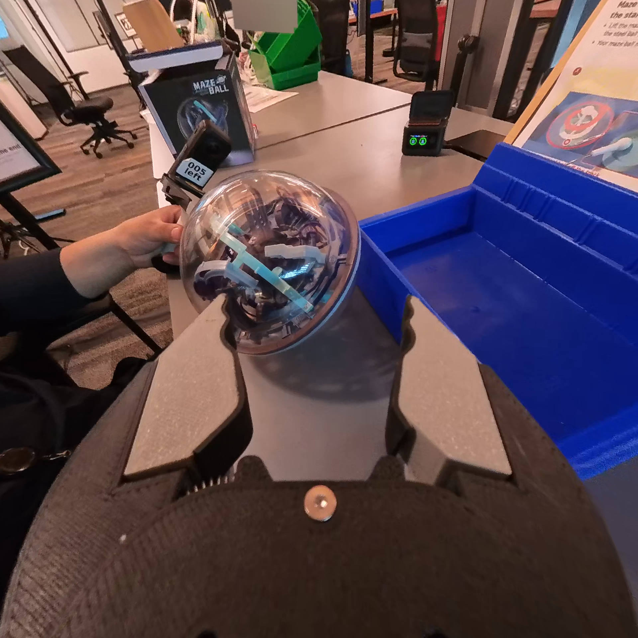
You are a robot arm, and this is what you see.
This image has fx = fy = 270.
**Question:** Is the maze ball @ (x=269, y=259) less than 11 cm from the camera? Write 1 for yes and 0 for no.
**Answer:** 0

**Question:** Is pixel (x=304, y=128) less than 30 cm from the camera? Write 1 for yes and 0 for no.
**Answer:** 0

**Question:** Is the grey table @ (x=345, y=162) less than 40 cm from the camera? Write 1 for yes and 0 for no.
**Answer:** 0

